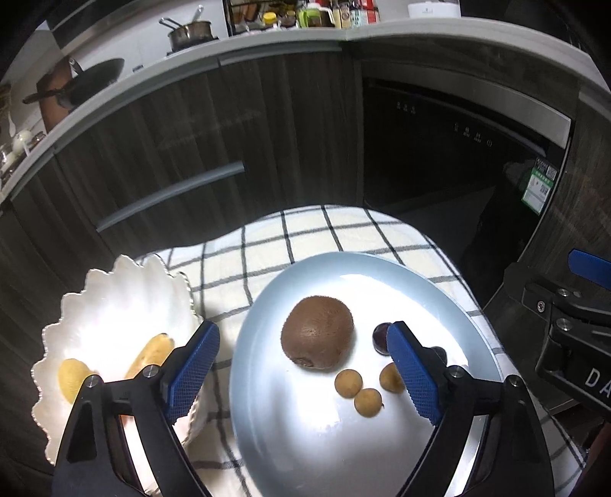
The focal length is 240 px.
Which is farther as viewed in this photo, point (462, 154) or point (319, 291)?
point (462, 154)

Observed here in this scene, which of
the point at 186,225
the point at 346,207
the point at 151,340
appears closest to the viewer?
the point at 151,340

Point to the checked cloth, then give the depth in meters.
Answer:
(306, 233), 0.323 meters

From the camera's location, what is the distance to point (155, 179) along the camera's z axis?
0.60m

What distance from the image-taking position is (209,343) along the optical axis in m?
0.10

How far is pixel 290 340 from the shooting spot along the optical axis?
0.17 m

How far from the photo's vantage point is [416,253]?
276 millimetres

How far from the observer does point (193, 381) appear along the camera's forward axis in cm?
7.6

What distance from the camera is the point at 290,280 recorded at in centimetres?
24.8

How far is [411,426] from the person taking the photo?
144mm

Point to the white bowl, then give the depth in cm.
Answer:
[115,298], 24.1 cm

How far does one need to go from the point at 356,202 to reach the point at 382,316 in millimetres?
772

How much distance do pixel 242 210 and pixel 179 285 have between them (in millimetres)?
625

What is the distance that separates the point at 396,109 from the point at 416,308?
0.54 meters

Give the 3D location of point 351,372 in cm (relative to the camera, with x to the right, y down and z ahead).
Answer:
(4.0, 9.2, 17.3)

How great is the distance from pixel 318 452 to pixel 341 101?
0.82 metres

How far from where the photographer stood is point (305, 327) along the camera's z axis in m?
0.17

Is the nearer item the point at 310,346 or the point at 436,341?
the point at 310,346

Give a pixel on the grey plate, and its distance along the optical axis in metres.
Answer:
(344,451), 0.140 metres

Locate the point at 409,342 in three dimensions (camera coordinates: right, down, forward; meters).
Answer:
(0.045, 0.035, 0.087)

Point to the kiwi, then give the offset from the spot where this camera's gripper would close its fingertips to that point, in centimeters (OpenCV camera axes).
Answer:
(317, 331), offset (1.1, 1.9, 4.0)
